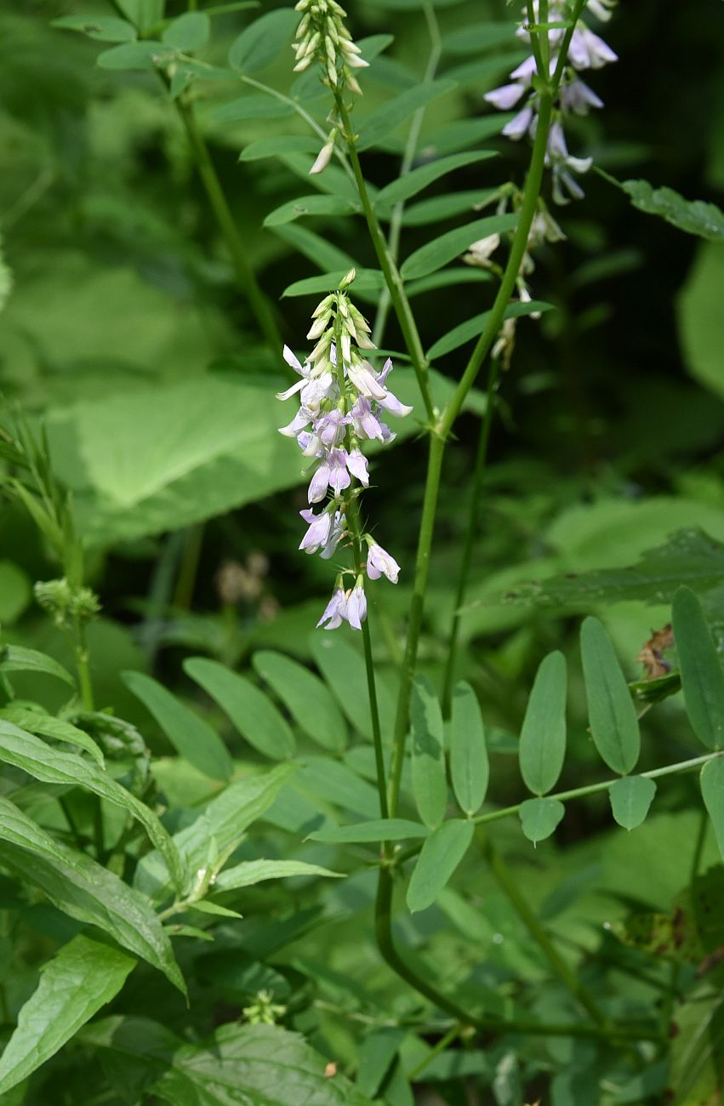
What's the range from the camera to the tall flowering plant at (337, 445)? Answer in a sentence. By my estimate, the tall flowering plant at (337, 445) is 374 millimetres from the camera.
What's the range from the camera to the green leaflet at (608, 700)? Answer in a sentence. By my estimate, the green leaflet at (608, 700) is 419 millimetres from the camera.
What's the range from the camera to the lance-shaped leaf at (216, 828)? Answer in a sentence. By my estimate, the lance-shaped leaf at (216, 828) is 412 millimetres from the camera.
What's the range from the camera to the green plant stem at (472, 530)? Answer in a sentence. By my estimate, the green plant stem at (472, 530) is 470 millimetres from the camera.
